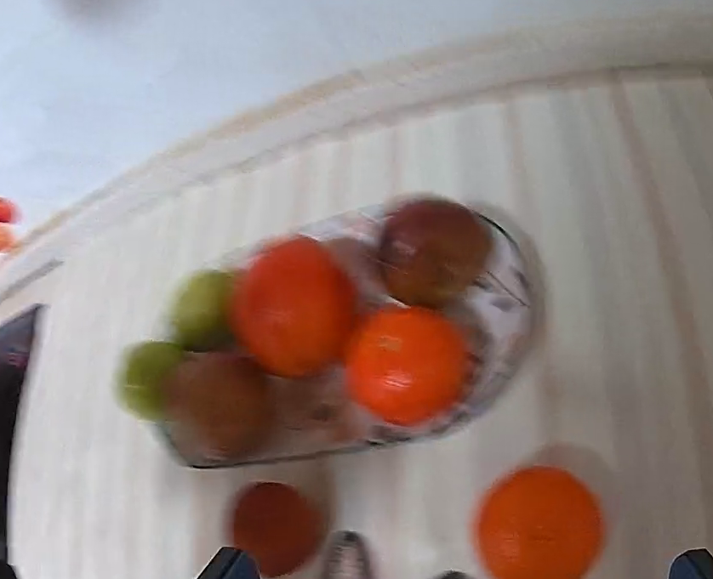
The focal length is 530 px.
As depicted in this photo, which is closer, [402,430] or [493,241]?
[402,430]

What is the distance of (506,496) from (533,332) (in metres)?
0.108

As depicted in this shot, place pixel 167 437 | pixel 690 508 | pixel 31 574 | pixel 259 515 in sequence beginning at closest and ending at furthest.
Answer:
1. pixel 690 508
2. pixel 259 515
3. pixel 167 437
4. pixel 31 574

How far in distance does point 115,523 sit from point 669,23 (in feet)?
1.922

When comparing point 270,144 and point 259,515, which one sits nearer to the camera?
point 259,515

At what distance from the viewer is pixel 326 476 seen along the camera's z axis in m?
0.308

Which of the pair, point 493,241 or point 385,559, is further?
point 493,241

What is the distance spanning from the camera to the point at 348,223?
1.199ft

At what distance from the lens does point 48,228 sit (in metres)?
0.565

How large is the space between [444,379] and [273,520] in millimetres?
119

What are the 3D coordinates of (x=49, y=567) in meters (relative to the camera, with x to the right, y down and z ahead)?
(-0.308, 0.234, 0.390)

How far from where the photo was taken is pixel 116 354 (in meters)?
0.455

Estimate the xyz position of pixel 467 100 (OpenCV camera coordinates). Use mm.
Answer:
(83, -159, 411)

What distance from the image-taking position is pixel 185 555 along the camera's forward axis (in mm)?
327

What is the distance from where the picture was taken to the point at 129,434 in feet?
1.321

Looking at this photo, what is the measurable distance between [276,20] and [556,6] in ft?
0.668

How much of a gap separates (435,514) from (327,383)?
10.7 cm

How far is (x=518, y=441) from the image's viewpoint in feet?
0.879

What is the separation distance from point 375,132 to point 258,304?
0.211 meters

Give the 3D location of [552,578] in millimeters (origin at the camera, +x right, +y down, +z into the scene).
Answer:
(83, 125, 193)

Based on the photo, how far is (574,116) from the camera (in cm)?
36.0

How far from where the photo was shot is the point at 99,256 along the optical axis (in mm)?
549

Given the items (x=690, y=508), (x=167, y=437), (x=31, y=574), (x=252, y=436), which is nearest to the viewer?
(x=690, y=508)
